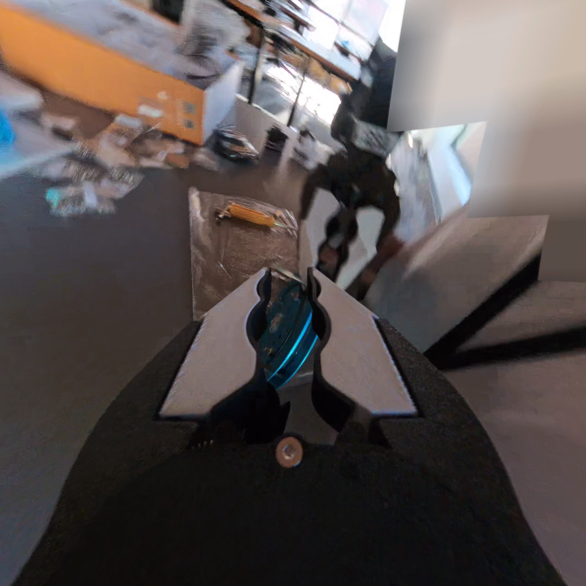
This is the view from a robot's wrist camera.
Quick one: depth of the orange box at <95, 76>? [centimetres] Answer in JSON.
Answer:
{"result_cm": 37.5}
I want to know how far the tilted blue disc at <285, 330> is from the camera. [centimetres] Answer in JSON.
Answer:
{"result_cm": 19.4}
Report the depth value at pixel <74, 48>. [centimetres] Answer in JSON.
Answer:
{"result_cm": 35.2}
is pixel <585, 393> closer than 8 cm to the camera
Answer in JSON.
Answer:
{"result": false}
Range to pixel <146, 384>? [centimetres] Answer in JSON.
Answer:
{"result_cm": 7.0}
At what distance from the camera does pixel <42, 176> appear? [centimetres] Answer in JSON.
Answer:
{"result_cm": 28.6}
Please report the distance between the lens and pixel <436, 192>. [centimetres] Answer in JSON.
Answer:
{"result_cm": 347.7}
Give me the range from the camera to pixel <536, 409>. [centimetres] Answer in JSON.
Answer:
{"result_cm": 15.7}
